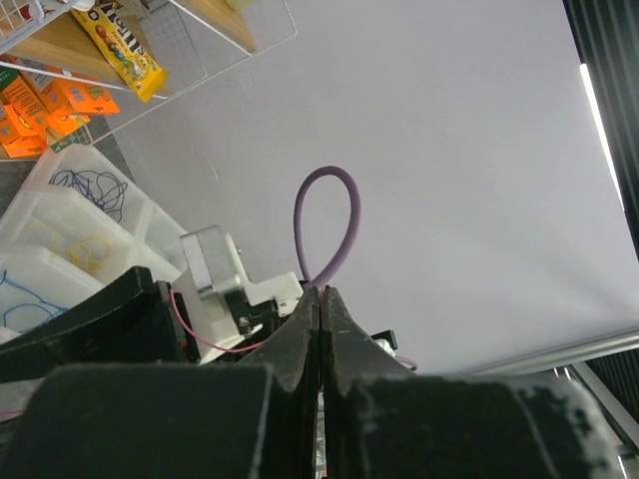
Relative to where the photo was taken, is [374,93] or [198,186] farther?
[198,186]

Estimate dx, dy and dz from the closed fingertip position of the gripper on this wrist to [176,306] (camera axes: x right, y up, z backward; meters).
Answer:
(-0.091, -0.022, -0.095)

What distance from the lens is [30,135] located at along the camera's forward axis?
595 mm

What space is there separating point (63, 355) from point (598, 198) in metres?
0.90

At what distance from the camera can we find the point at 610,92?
79.2cm

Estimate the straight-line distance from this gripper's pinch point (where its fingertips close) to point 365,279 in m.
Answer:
0.76

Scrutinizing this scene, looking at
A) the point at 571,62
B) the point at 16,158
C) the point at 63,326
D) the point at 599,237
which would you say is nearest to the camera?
the point at 63,326

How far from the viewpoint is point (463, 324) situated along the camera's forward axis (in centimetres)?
88.1

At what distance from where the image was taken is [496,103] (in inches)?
30.20

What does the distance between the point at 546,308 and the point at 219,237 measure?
2.753 ft

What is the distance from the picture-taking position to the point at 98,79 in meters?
0.51

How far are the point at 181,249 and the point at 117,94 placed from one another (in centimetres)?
38.7

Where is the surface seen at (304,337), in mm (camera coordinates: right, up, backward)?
(-5, -23, -92)

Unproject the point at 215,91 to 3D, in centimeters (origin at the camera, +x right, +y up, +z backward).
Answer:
(-24.2, 32.6, -85.1)

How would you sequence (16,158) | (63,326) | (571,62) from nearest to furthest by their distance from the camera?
(63,326), (16,158), (571,62)

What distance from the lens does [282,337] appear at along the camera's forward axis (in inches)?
3.67

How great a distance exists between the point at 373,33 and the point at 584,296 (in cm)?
70.3

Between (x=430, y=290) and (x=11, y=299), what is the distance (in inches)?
29.62

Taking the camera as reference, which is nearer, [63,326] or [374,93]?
[63,326]

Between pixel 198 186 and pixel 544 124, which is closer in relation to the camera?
pixel 544 124

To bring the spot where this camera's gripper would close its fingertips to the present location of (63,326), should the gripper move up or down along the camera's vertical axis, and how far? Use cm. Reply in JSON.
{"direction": "down", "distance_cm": 3.1}

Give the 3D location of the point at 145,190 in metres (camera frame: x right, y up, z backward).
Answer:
(-0.432, 0.120, -0.932)

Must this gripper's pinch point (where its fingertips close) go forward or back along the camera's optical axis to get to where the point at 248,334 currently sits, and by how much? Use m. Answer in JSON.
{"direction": "forward", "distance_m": 0.083}

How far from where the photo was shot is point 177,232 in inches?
32.99

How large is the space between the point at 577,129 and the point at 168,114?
85.8 cm

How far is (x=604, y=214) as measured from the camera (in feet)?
2.56

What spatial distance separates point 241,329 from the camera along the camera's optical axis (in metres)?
0.22
